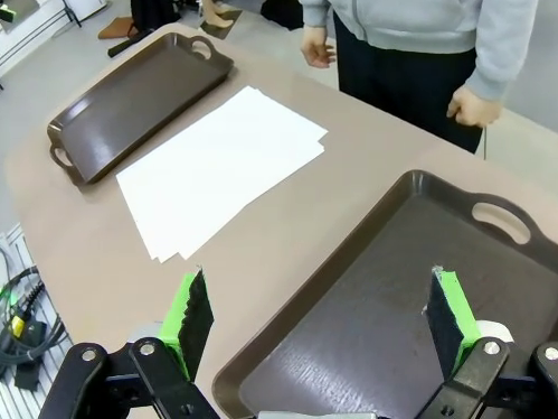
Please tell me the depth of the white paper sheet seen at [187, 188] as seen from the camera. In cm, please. Depth: 62.5 centimetres.
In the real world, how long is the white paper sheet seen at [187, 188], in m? 0.326 metres.
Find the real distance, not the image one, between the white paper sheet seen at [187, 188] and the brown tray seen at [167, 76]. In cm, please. The distance is about 33.6 centimetres.
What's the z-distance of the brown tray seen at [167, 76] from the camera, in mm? Somewhere near 835 millimetres.
